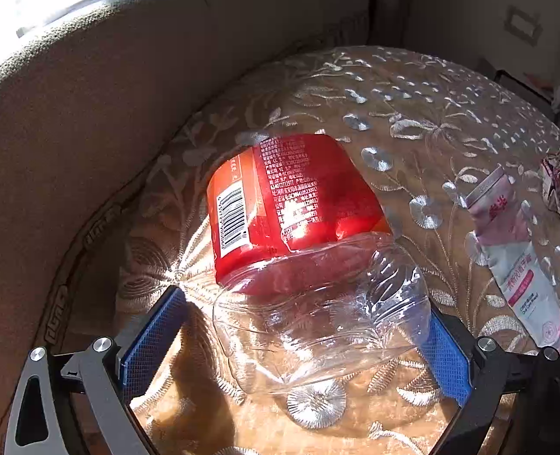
Camera distance of the bench at column 400, row 108?
=> Approximately 21.3 centimetres
Give the 3D distance separating the crushed plastic bottle at column 299, row 255 and pixel column 76, row 296.
=> Approximately 14.1 centimetres
For the crushed plastic bottle at column 299, row 255 and pixel column 198, row 56, whose distance to the camera is larger?
=> Pixel column 198, row 56
farther from camera: pixel column 443, row 98 or pixel column 512, row 158?
=> Pixel column 443, row 98
Can you tell me which is farther away, pixel column 76, row 296 or pixel column 226, row 134?
=> Pixel column 226, row 134
Distance of pixel column 464, row 160 from the lens?
=> Approximately 17.7 centimetres
